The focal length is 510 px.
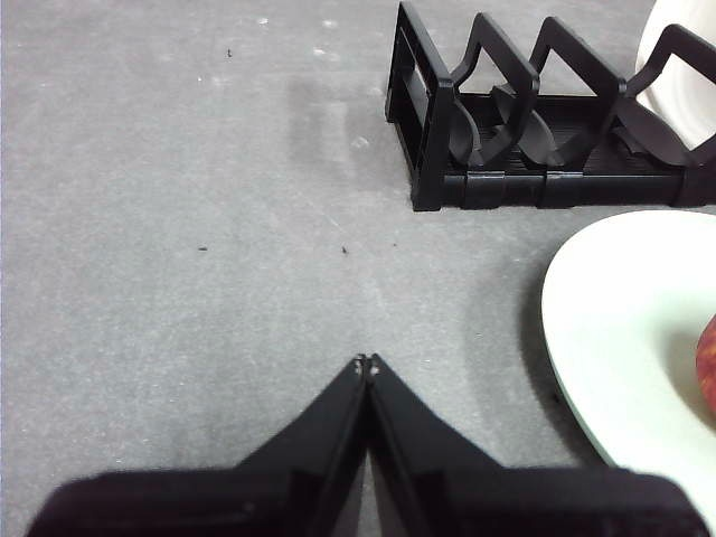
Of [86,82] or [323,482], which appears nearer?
[323,482]

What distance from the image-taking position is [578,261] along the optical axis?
0.252 metres

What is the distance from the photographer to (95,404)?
199mm

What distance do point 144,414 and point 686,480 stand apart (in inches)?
8.13

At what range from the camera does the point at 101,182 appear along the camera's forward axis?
0.969 ft

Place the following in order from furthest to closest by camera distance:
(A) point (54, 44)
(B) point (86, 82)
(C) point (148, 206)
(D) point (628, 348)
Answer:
(A) point (54, 44) > (B) point (86, 82) > (C) point (148, 206) > (D) point (628, 348)

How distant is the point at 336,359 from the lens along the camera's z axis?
0.733 feet

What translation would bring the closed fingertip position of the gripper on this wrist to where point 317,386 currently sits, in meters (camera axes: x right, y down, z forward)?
(-0.020, 0.022, 0.080)

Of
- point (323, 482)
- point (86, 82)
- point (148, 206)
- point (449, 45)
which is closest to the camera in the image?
point (323, 482)

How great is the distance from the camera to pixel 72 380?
0.673ft

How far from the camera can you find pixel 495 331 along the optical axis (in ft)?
0.798

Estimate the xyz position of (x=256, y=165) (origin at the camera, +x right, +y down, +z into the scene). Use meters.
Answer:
(-0.070, -0.066, 0.323)

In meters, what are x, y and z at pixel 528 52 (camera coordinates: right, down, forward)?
(0.161, -0.216, 0.508)

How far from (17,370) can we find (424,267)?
0.618ft

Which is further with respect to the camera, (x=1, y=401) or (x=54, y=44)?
(x=54, y=44)

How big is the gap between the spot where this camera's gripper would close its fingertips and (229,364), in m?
0.103

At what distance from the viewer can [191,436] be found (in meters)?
0.193

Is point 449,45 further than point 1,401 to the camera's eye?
Yes

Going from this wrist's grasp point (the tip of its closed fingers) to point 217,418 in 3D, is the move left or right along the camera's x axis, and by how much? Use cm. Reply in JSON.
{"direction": "left", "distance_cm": 5.8}

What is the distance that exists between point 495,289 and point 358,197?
0.330ft

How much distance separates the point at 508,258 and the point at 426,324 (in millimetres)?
71

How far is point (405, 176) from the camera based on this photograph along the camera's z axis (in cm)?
32.9

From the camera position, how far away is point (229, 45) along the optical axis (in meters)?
0.450

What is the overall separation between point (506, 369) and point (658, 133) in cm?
23.4

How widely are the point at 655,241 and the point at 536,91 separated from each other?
0.337 ft

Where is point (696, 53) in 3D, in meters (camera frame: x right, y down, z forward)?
(0.218, -0.143, 0.335)

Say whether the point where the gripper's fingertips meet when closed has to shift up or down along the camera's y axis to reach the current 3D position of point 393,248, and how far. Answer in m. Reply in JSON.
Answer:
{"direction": "up", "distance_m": 0.038}
